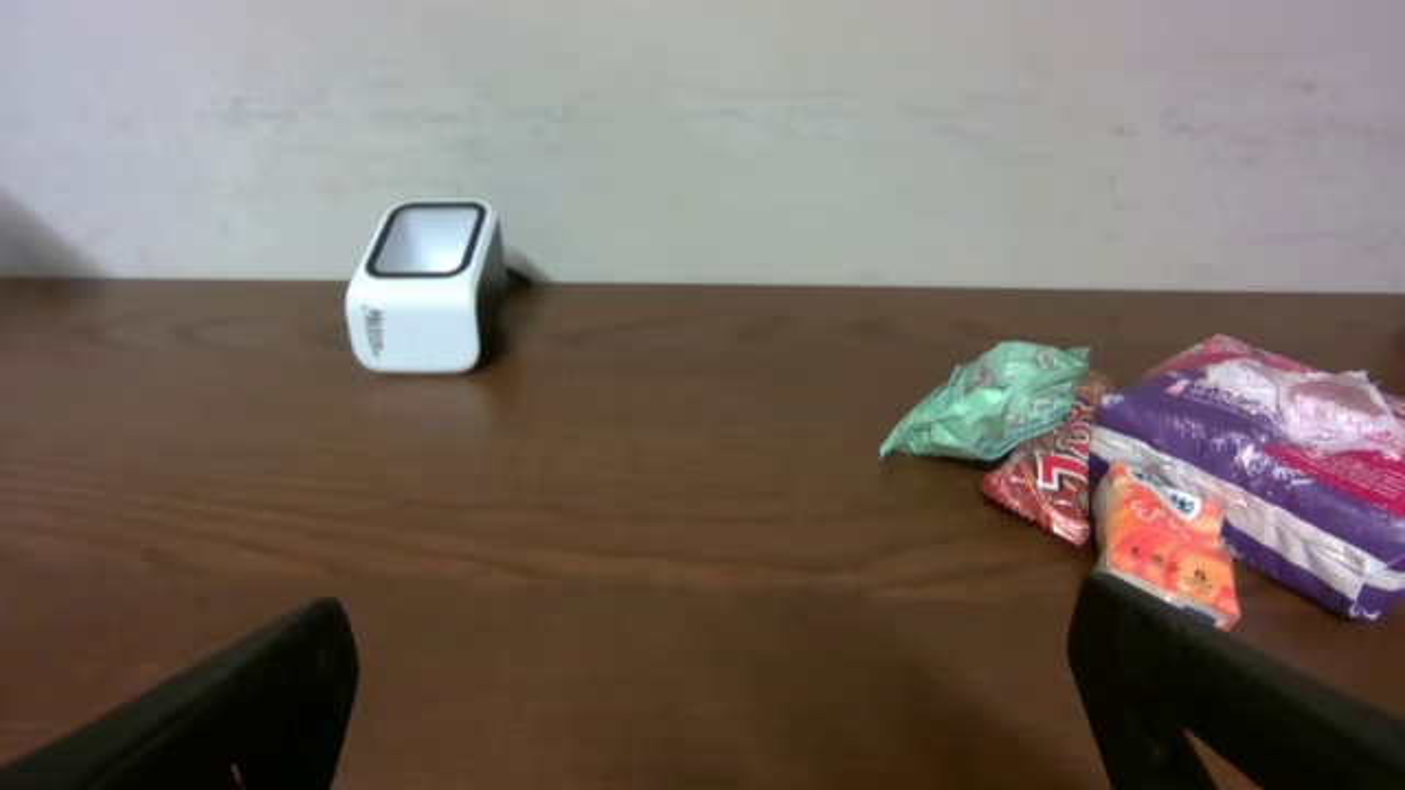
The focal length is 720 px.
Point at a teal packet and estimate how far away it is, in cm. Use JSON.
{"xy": [1002, 402], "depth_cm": 37.4}
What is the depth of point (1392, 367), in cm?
48.2
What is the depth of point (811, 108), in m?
0.54
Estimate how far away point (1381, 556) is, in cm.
28.1
